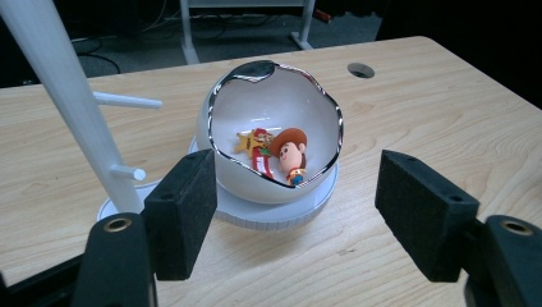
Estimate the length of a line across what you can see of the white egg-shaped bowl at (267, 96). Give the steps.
True size ≈ 12.0 cm
Edge pixels: (219, 81), (317, 185)
Size in the image = √((317 - 219)² + (185 - 81)²) = 143 px
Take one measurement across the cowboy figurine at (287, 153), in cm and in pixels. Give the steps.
True size ≈ 5.0 cm
Edge pixels: (287, 129), (287, 179)
Size in the image = 179 - 129 = 50 px
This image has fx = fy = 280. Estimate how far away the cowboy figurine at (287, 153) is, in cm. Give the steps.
Distance = focal length · true size / size in the image = 280 · 5.0 / 50 = 28.0 cm
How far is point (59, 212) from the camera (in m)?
0.257
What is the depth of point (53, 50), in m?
0.133
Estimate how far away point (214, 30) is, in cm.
186.9
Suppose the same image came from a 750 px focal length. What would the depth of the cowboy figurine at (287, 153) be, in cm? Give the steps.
Distance = focal length · true size / size in the image = 750 · 5.0 / 50 = 75.0 cm
